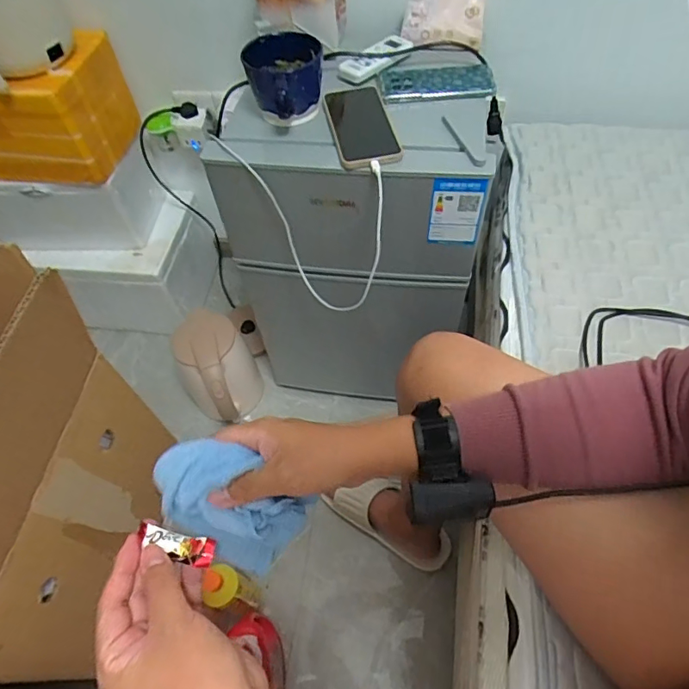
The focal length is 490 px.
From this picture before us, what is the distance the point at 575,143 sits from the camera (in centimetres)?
82.1

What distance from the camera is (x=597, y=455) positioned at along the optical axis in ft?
1.280

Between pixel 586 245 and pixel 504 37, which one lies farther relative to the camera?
pixel 504 37

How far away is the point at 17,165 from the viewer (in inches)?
37.83

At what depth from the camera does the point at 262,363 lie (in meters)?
1.173

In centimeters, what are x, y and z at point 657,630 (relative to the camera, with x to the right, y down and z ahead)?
(25.4, 23.3, 39.8)

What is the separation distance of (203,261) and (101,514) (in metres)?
0.969

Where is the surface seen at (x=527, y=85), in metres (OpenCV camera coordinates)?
(0.381, -0.539, 1.021)

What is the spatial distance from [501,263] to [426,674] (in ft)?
2.340

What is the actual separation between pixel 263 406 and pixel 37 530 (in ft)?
2.559

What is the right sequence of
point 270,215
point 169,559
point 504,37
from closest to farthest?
point 169,559 < point 270,215 < point 504,37

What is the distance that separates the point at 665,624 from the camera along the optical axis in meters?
0.396

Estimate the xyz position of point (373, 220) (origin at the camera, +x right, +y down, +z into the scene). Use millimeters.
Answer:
(41, -174, 688)

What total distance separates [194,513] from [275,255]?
46.9 centimetres

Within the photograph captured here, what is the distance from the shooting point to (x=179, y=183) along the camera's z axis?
1192 millimetres

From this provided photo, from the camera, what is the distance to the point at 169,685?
0.312 m

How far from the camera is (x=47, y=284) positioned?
34.0 cm

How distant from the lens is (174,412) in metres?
1.151

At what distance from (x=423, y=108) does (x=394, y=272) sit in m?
0.237

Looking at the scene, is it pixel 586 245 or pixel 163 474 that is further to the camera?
pixel 586 245

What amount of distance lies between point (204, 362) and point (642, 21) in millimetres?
1056

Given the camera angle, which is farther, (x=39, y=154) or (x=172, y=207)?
(x=172, y=207)

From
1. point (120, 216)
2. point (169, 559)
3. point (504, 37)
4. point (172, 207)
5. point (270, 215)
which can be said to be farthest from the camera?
point (172, 207)
